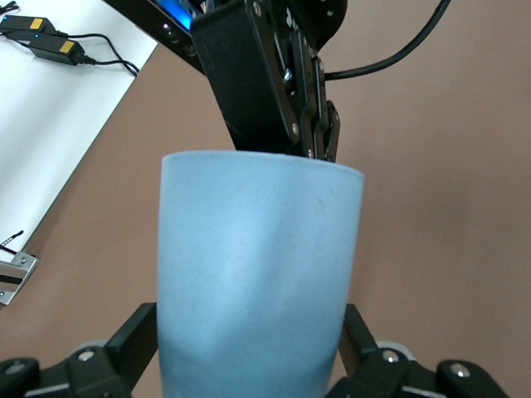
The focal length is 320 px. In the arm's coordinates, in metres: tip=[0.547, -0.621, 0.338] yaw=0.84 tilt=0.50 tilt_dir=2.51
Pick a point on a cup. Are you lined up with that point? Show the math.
Cup: at (259, 227)
Spot straight below the gripper: (247, 324)
Error right in the picture: about 0.013 m
Error up in the picture: about 0.025 m
Picture right, in the arm's axes = (cos(yaw), sin(yaw)) = (cos(0.84), sin(0.84)) = (0.667, 0.745)
Picture up, in the arm's axes = (-sin(yaw), cos(yaw)) = (-0.745, 0.667)
Move = error right * picture right + error up * picture up = 0.013 * (0.667, 0.745) + 0.025 * (-0.745, 0.667) = (-0.010, 0.026) m
Target = tip + move = (0.547, -0.621) + (-0.010, 0.026) = (0.537, -0.595) m
Length of the move = sqrt((-0.010)^2 + 0.026^2) = 0.028 m
Lined up (within 0.02 m)? 0.028 >= 0.02, so no
